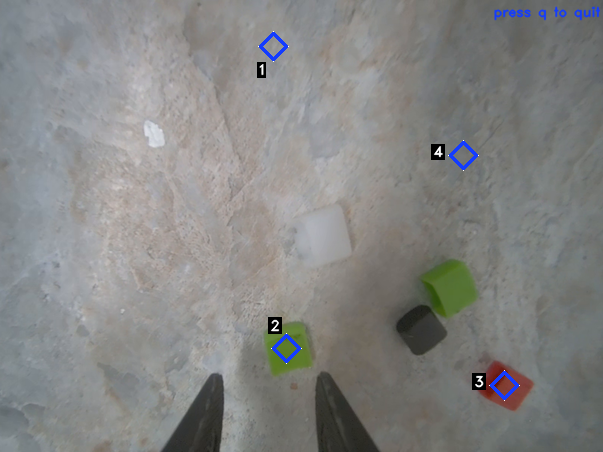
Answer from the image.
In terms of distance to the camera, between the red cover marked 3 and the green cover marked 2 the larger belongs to the red cover.
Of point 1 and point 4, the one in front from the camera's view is point 1.
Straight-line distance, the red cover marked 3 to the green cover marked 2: 0.11 m.
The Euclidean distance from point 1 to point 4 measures 0.09 m.
